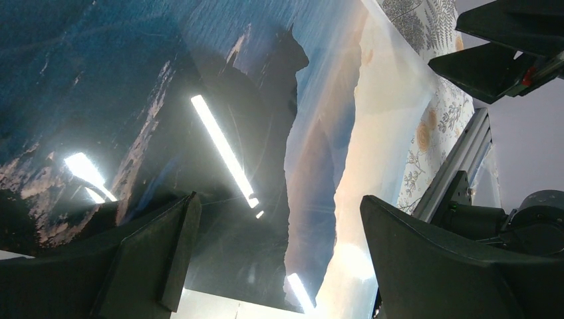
how much do we shift the wrist sideways to center the fingers on the white strip at (218, 137)
Answer:
left: 3.5 centimetres
Compute the distance along the gripper's forward axis from the finger tips to the white strip at (218, 137).
Answer:
around 3.5 centimetres
